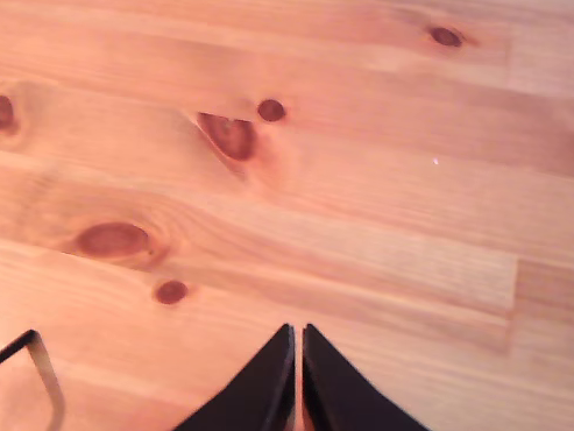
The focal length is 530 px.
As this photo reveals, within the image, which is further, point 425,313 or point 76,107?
point 76,107

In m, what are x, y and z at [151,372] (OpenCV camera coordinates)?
(-0.058, 0.067, 0.225)

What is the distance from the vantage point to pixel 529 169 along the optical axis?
25.6 cm

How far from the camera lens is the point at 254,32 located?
1.018 ft

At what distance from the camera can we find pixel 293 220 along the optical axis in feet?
0.830

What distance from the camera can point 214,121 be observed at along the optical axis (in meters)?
0.283

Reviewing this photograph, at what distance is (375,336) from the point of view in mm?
225

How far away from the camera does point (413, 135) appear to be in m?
0.270

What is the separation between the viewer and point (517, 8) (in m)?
0.303

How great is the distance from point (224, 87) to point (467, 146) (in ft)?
0.436

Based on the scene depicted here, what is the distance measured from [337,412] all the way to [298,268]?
15.5cm

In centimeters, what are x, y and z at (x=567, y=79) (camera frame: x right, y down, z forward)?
(14.7, -7.1, 27.8)

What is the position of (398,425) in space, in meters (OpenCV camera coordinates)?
(0.018, 0.033, 0.083)

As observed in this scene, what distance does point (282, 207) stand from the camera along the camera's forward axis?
0.257 metres

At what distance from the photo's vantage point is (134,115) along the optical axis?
0.948ft

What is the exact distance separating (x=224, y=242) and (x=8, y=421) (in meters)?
0.117

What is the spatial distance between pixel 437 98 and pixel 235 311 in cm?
15.3

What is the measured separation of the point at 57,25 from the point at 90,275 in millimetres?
169

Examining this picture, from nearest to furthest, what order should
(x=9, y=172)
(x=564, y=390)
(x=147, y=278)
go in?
(x=564, y=390) < (x=147, y=278) < (x=9, y=172)

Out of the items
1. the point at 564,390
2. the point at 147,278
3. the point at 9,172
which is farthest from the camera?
the point at 9,172

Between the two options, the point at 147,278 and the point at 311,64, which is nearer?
the point at 147,278

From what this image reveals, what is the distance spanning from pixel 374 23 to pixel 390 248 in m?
0.140
